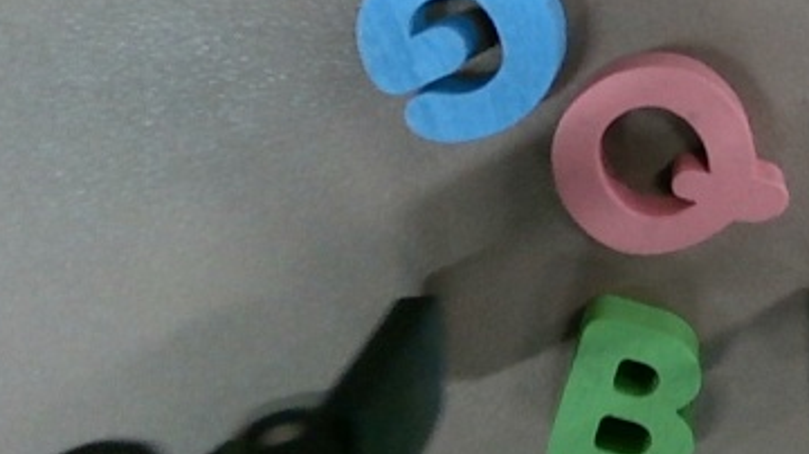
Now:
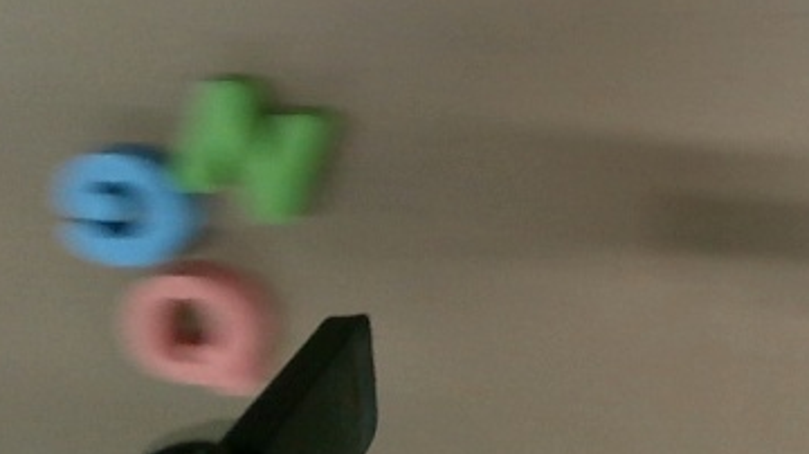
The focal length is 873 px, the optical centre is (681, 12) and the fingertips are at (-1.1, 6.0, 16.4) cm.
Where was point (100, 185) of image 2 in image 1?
[425, 11]
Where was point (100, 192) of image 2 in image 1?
[428, 26]
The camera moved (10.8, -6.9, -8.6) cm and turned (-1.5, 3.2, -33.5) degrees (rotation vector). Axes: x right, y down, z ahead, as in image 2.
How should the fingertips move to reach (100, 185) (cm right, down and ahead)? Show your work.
In image 1: (425, 11)
Lens distortion: small
With the camera's turn undone = (425, 11) rotated by (1.5, -3.2, 33.5) degrees = (424, -169)
Shift in y = -169 − 185 = -354 px
Pixels from centre = -169 − 12 = -181 px
Depth = (focal length × move down − pixels from centre × move ahead) / shift = (873 × (-6.9) − (-181) × (-8.6)) / (-354) = (-6023.7 − 1556.6) / (-354) = -7580.3 / (-354) = 21.4 cm
Right of the camera ≈ -14.4 cm
Down from the camera ≈ 4.3 cm
Offset = (right, down, depth) − fingertips = (-14.4, 4.3, 21.4) − (-1.1, 6.0, 16.4) = (-13.3, -1.7, 5.0) cm
Would the fingertips close on that exact spot? no
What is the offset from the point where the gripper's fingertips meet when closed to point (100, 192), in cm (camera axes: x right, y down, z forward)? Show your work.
In image 1: (428, 26)
Lens distortion: small
With the camera's turn undone = (428, 26) rotated by (1.5, -3.2, 33.5) degrees = (418, -154)
Shift in y = -154 − 192 = -346 px
Pixels from centre = -154 − 12 = -166 px
Depth = (focal length × move down − pixels from centre × move ahead) / shift = (873 × (-6.9) − (-166) × (-8.6)) / (-346) = (-6023.7 − 1427.6) / (-346) = -7451.3 / (-346) = 21.5 cm
Right of the camera ≈ -14.5 cm
Down from the camera ≈ 4.5 cm
Offset = (right, down, depth) − fingertips = (-14.5, 4.5, 21.5) − (-1.1, 6.0, 16.4) = (-13.4, -1.5, 5.1) cm
Would the fingertips close on that exact spot? no
